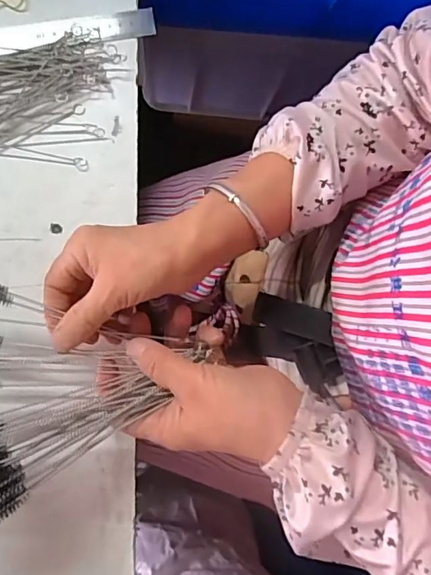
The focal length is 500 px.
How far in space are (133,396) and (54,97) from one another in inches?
9.76

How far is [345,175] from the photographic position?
0.335m

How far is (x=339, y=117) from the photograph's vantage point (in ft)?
1.080

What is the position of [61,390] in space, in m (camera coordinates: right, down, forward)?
(-0.104, 0.067, 0.333)

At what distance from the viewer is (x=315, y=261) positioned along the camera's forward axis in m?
0.413

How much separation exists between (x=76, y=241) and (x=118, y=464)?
17.6 centimetres

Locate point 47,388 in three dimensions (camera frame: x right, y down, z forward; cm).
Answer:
(-11.3, 6.5, 33.1)

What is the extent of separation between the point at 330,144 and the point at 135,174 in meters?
0.162

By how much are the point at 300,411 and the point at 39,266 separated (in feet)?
0.726

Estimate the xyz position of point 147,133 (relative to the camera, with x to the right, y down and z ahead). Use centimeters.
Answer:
(-10.6, -24.1, 74.1)

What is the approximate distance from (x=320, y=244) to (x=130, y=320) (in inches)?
6.39

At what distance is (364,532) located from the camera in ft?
0.993

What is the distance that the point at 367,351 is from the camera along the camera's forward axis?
0.999 ft

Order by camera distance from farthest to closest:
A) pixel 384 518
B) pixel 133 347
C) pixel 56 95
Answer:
pixel 56 95 > pixel 133 347 > pixel 384 518

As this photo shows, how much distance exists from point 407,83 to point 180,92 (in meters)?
0.468

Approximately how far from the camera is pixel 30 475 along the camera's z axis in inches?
12.15

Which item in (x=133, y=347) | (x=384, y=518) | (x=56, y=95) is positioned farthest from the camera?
(x=56, y=95)

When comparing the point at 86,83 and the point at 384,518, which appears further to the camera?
the point at 86,83

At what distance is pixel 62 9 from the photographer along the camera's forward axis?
40.1 centimetres

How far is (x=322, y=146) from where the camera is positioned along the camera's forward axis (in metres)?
0.320

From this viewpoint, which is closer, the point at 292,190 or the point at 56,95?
the point at 292,190

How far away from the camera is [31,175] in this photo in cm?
39.0
